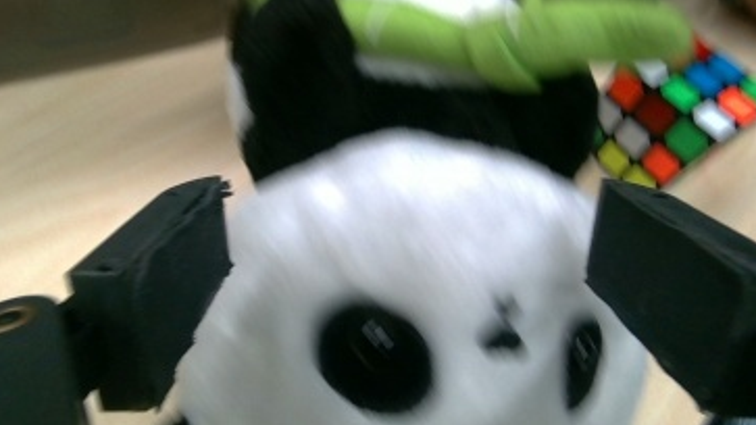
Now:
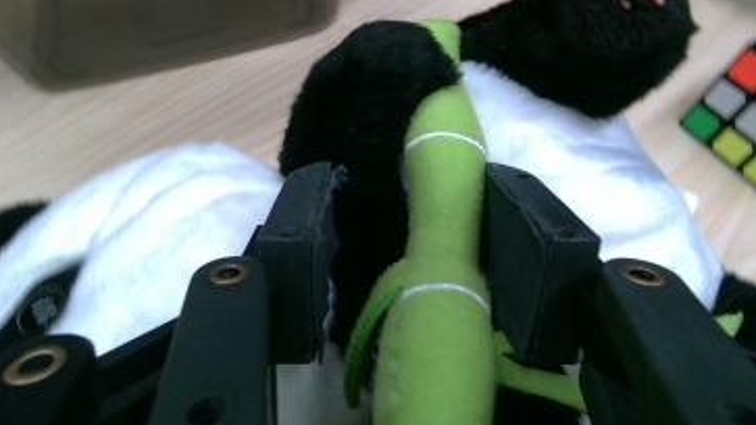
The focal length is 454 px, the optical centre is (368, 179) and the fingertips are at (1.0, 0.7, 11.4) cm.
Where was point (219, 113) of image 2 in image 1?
[115, 119]
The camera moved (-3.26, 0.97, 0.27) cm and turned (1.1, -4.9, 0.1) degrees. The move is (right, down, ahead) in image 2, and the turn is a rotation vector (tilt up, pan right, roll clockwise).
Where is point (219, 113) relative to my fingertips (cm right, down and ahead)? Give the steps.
In image 1: (115, 119)
Lens distortion: small
With the camera's turn undone = (115, 119) rotated by (-1.1, 4.9, -0.1) degrees = (164, 131)
Parallax in x = 164 − 219 = -55 px
Pixels from centre = 164 − 368 = -204 px
Depth = (focal length × move right − pixels from centre × move ahead) ÷ parallax = (454 × (-3.26) − (-204) × 0.27) ÷ (-55) = (-1480.04 − (-55.08)) ÷ (-55) = -1424.96 ÷ (-55) = 25.9 cm
Right of the camera = (x − centre x) × depth ÷ focal length = (219 − 368) × 25.9 ÷ 454 = -8.5 cm
Down from the camera = (y − centre y) × depth ÷ focal length = (113 − 179) × 25.9 ÷ 454 = -3.8 cm
From the fingertips = (right, down, depth) − fingertips = (-8.5, -3.8, 25.9) − (1.0, 0.7, 11.4) = (-9.5, -4.5, 14.5) cm
Between the fingers? no
